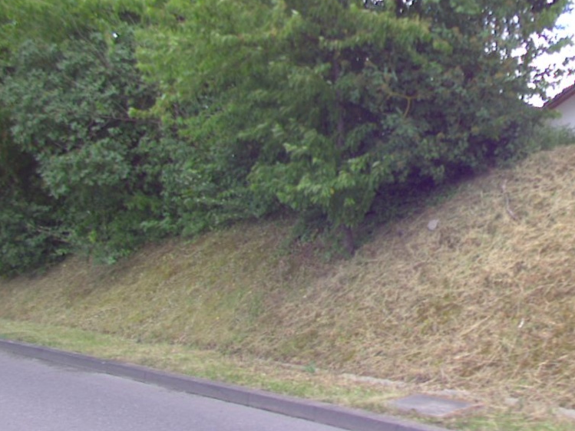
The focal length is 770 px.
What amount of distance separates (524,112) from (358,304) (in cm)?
371

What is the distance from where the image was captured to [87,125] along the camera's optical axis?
51.7 feet

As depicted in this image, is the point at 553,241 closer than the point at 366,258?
Yes

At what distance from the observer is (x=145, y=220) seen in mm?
16549

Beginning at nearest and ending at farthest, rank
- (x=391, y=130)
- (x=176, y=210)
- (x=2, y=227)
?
(x=391, y=130), (x=176, y=210), (x=2, y=227)

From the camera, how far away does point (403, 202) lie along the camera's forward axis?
11.0m

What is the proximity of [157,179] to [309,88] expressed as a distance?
648 centimetres

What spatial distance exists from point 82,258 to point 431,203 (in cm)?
934

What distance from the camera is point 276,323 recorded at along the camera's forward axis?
10313 millimetres

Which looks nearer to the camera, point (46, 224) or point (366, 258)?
point (366, 258)

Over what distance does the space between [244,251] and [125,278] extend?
323 centimetres

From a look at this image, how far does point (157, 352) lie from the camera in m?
10.3

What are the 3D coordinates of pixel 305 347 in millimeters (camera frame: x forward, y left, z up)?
(9542, -237, -1573)

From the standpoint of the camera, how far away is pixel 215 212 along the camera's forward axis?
1452 cm

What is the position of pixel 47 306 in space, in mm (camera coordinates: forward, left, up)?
(16082, 4542, -1736)

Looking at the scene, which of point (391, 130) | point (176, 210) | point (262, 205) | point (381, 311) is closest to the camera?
point (381, 311)

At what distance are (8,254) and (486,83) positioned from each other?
1285cm

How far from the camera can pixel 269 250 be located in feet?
40.5

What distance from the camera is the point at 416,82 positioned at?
10.7 metres

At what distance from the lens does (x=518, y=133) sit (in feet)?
35.1

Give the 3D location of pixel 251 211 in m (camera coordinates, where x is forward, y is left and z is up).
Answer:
(13.37, 0.55, 0.07)

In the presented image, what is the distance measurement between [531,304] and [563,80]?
3939mm

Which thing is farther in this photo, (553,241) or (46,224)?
(46,224)
